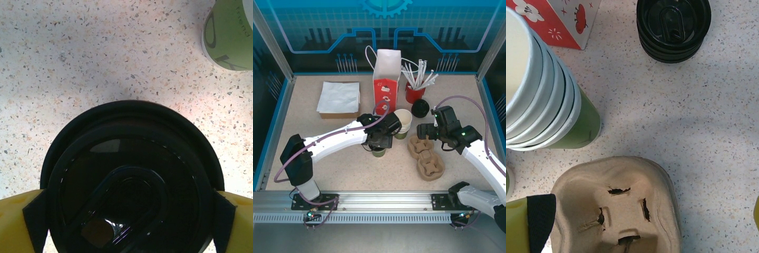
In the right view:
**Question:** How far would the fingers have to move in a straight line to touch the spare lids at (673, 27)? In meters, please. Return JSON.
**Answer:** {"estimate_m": 0.228}

